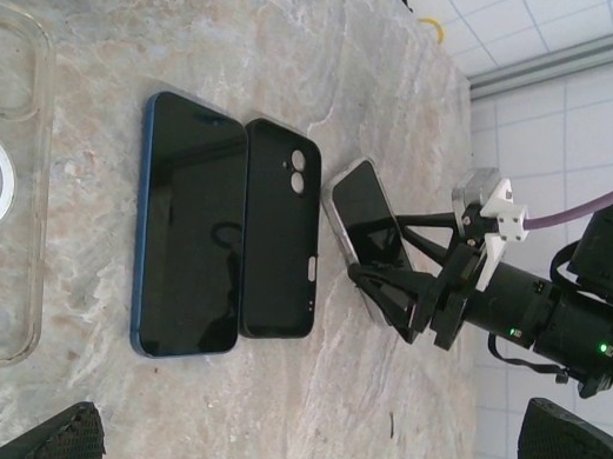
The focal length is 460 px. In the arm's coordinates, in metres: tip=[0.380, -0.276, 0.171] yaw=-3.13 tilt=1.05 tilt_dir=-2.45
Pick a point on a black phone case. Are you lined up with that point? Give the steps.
Black phone case: at (280, 230)
Spot straight below the gripper: (1, 369)
Offset right in the image ≈ 0.173 m
Offset up in the image ≈ 0.083 m
Image right, in the arm's axes = (cos(yaw), sin(yaw)) = (cos(-3.13), sin(-3.13)) = (-1.000, -0.012)
Image up, in the arm's axes = (-sin(yaw), cos(yaw)) = (0.012, -1.000)
Move = offset right · image right + offset up · image up = 0.173 · (-1.000, -0.012) + 0.083 · (0.012, -1.000) = (-0.172, -0.085) m
New position = tip + move = (0.380, -0.276) + (-0.172, -0.085) = (0.208, -0.361) m
Distance to move = √((-0.172)² + (-0.085)²) = 0.192 m
Lined up (within 0.02 m)? 0.192 ≥ 0.02, so no
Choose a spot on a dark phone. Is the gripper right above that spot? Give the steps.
Dark phone: at (192, 188)
Spot straight below the gripper: (1, 369)
Offset right in the image ≈ 0.090 m
Offset up in the image ≈ 0.095 m
Image right, in the arm's axes = (cos(yaw), sin(yaw)) = (cos(-3.13), sin(-3.13)) = (-1.000, -0.012)
Image up, in the arm's axes = (-sin(yaw), cos(yaw)) = (0.012, -1.000)
Move = offset right · image right + offset up · image up = 0.090 · (-1.000, -0.012) + 0.095 · (0.012, -1.000) = (-0.089, -0.096) m
New position = tip + move = (0.380, -0.276) + (-0.089, -0.096) = (0.291, -0.372) m
Distance to move = √((-0.089)² + (-0.096)²) = 0.131 m
Lined up (within 0.02 m)? 0.131 ≥ 0.02, so no
